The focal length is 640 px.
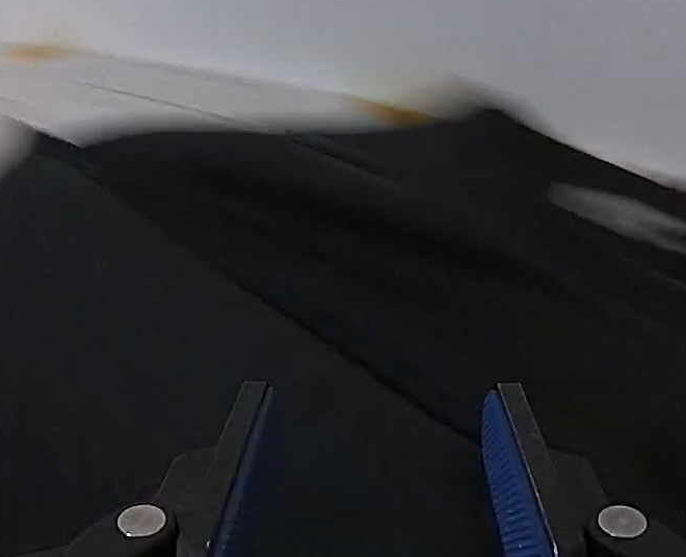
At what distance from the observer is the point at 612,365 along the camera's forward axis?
7.68 inches

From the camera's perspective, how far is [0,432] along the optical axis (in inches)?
7.48

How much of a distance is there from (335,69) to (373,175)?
2.73 inches

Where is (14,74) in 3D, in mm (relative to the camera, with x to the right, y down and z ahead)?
(-193, -114, 324)

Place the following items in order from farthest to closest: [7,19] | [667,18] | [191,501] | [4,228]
[7,19] → [4,228] → [667,18] → [191,501]

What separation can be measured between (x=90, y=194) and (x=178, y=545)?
192mm

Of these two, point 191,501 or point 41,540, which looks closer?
point 191,501

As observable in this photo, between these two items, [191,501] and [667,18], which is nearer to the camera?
[191,501]

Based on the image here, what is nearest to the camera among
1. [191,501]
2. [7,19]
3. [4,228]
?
[191,501]

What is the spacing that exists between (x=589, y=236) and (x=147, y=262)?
0.516ft

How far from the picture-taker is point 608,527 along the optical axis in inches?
2.83

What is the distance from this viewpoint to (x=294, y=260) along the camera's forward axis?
8.62 inches

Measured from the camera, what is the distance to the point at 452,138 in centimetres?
24.4

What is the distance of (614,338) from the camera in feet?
0.656

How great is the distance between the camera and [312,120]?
0.280m

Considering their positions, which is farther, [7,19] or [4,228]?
[7,19]

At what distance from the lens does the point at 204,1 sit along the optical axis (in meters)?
0.265

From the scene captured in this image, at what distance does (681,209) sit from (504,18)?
102mm

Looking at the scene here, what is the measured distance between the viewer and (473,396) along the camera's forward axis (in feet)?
0.627

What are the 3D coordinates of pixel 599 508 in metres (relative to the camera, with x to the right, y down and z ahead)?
(0.033, 0.031, 0.076)

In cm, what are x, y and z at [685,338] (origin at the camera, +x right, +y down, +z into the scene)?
(11.7, 2.2, 19.8)

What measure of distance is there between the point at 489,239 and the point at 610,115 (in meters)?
0.083

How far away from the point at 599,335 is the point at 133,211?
172 mm
